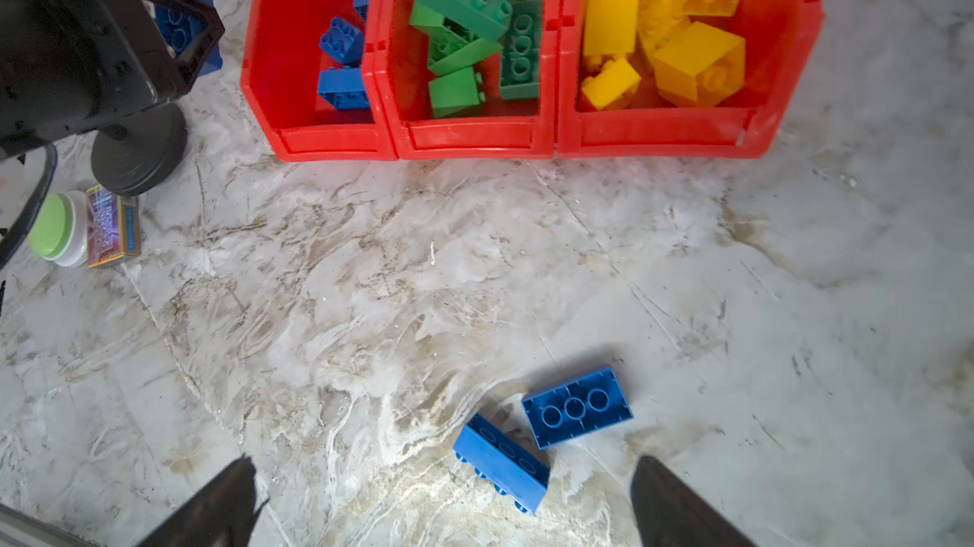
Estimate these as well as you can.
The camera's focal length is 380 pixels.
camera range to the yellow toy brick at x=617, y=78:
250 mm.
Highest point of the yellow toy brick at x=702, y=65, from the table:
48 mm.
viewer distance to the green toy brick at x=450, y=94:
307 mm.
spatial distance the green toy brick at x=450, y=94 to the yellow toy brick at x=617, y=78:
123 mm.
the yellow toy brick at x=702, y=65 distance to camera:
225 mm.
